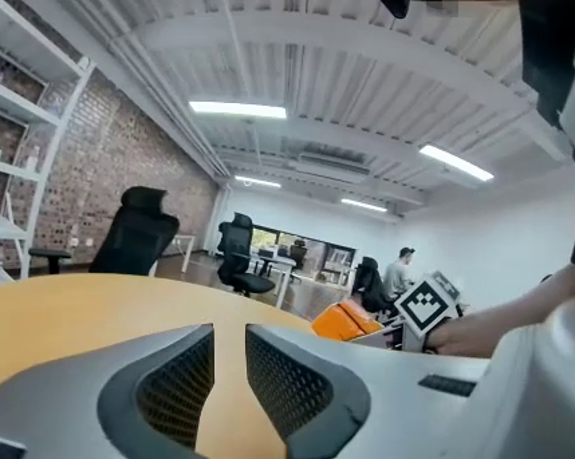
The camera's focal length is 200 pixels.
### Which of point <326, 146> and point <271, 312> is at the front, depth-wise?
Of point <326, 146> and point <271, 312>, the lower depth value goes to point <271, 312>.

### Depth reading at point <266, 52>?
From where the picture was taken, point <266, 52> is about 5.9 feet away.

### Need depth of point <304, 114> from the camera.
From the viewpoint of this photo, point <304, 114> is 9.5 feet away.

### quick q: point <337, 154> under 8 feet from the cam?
no

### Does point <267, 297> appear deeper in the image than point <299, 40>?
yes

